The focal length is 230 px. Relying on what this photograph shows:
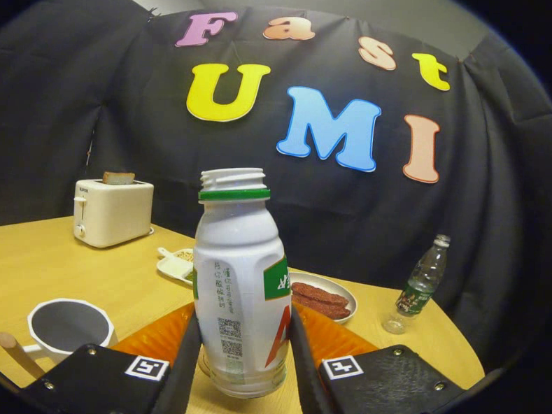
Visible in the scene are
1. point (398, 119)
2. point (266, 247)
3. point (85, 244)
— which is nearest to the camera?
point (266, 247)

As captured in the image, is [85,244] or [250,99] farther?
[250,99]

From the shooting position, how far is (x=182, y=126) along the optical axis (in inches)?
28.44

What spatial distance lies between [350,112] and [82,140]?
1064mm

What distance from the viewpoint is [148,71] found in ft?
2.292

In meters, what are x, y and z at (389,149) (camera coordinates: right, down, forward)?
(0.378, -0.218, 0.671)

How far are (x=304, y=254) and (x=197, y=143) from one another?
55.8 cm

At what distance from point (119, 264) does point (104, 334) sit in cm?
30.4

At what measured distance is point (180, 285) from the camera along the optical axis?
1.236ft

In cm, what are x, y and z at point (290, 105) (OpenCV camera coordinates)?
(5.7, -37.6, 68.1)

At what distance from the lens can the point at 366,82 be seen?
641 mm

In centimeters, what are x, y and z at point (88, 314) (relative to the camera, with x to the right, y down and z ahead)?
(-16.9, 11.4, 13.5)

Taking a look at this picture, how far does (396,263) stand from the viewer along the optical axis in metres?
0.719

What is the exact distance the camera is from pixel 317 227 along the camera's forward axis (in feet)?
2.373

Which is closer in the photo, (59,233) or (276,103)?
(59,233)

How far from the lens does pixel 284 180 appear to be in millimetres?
715

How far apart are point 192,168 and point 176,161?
7.3 cm

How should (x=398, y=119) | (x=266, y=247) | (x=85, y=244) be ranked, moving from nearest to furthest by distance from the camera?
(x=266, y=247) → (x=85, y=244) → (x=398, y=119)

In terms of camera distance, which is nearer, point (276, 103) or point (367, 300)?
point (367, 300)

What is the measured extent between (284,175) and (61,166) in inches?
35.28

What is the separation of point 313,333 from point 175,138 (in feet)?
2.673

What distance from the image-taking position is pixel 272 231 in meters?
0.109

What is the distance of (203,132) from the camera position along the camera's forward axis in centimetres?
71.9
